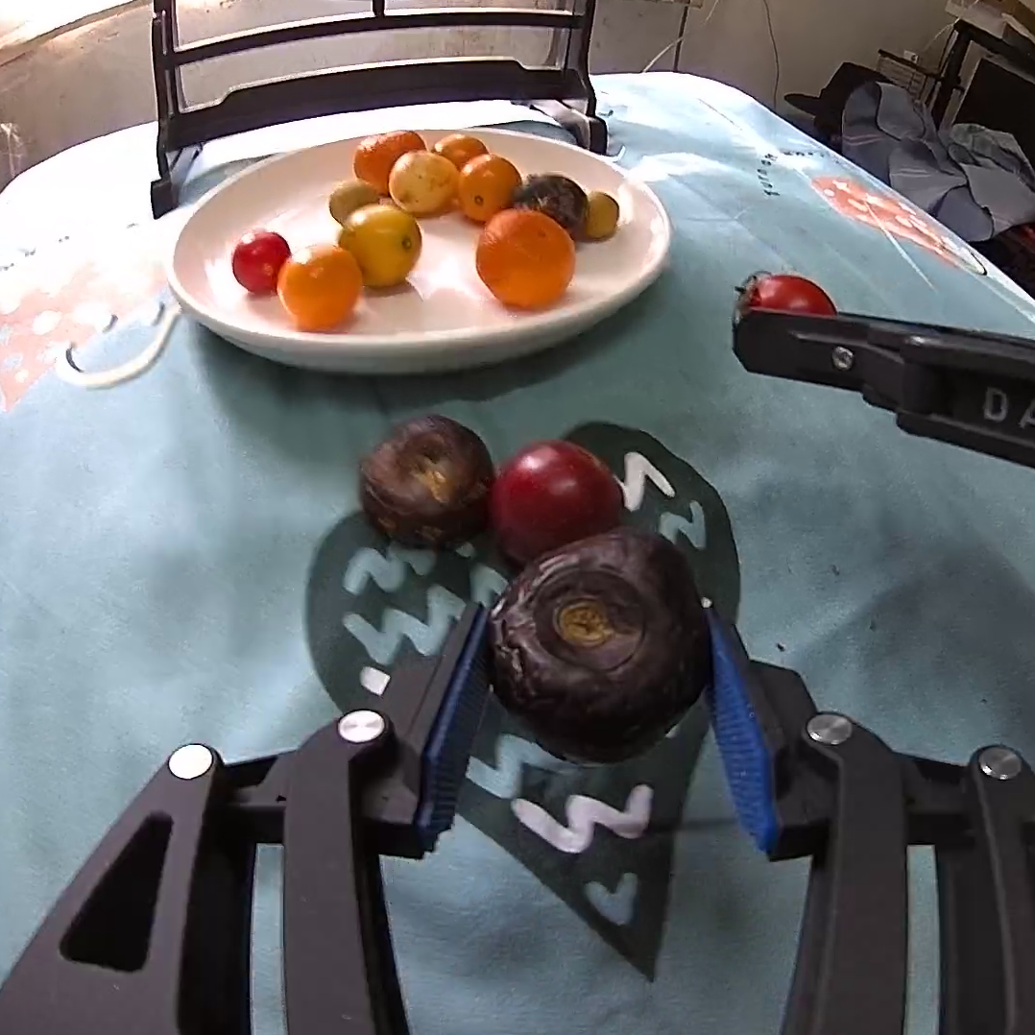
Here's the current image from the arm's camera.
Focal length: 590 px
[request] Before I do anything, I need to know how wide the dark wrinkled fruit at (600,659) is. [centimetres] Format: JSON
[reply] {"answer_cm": 4.2}
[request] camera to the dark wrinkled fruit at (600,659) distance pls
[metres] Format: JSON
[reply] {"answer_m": 0.101}
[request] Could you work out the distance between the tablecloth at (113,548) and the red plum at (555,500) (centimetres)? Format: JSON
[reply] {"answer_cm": 15.2}
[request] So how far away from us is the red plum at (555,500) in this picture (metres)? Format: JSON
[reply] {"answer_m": 0.162}
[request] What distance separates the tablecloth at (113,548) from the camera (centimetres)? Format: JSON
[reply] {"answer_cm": 14.8}
